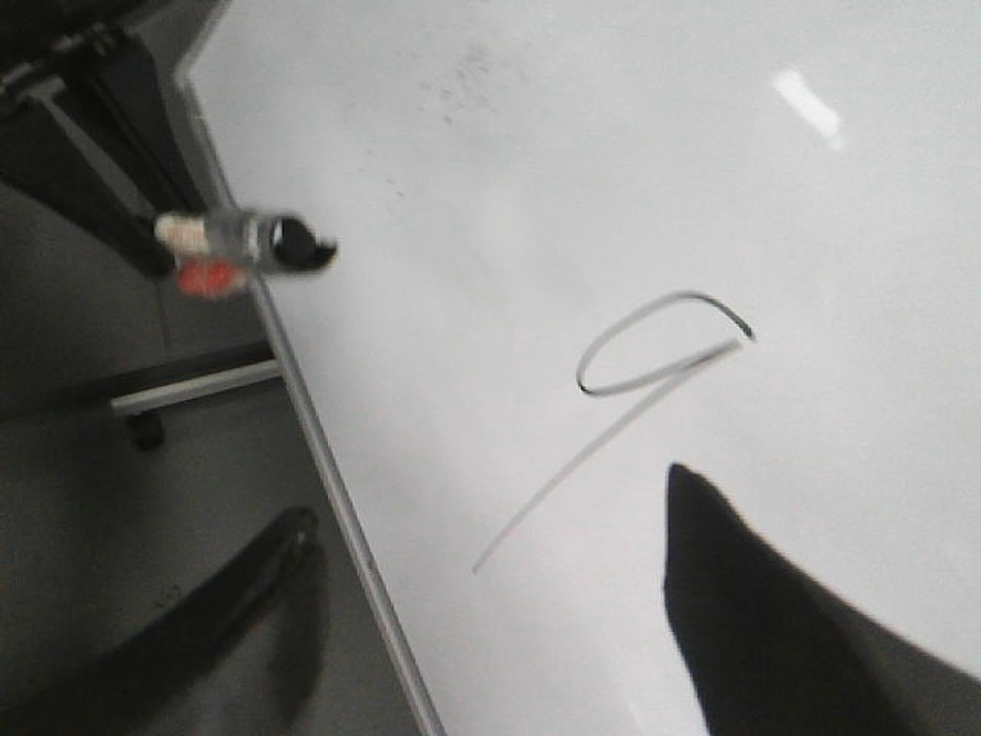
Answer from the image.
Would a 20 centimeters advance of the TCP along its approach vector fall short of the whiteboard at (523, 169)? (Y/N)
Y.
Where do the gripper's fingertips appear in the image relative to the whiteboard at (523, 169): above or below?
Below.
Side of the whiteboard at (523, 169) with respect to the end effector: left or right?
right
